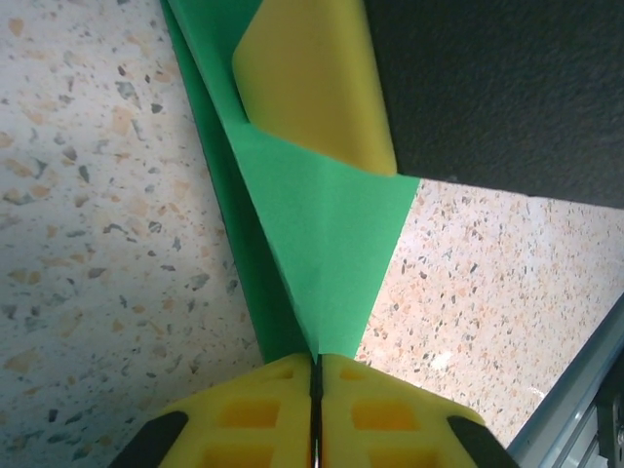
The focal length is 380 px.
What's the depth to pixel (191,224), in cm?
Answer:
8.3 cm
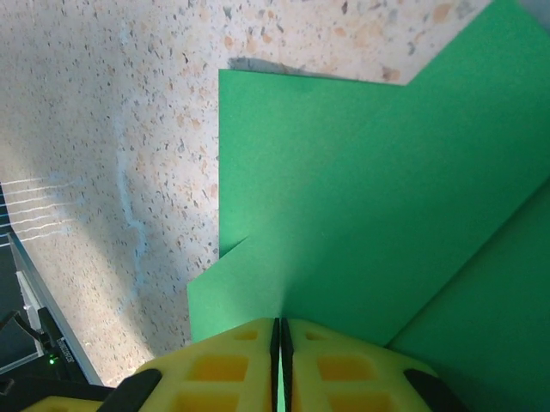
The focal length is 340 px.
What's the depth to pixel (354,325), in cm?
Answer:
7.5 cm
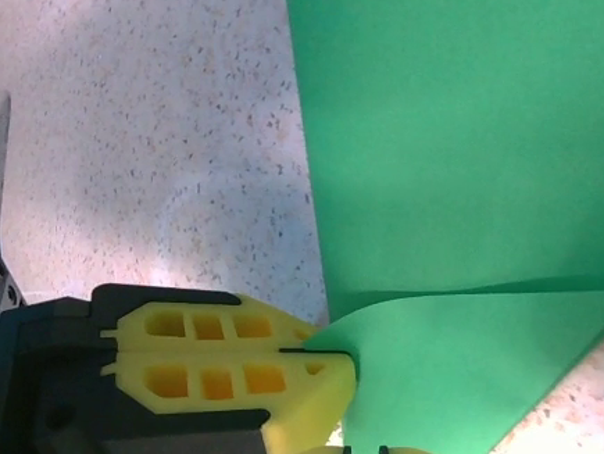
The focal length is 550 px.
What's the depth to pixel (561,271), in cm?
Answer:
10.5 cm
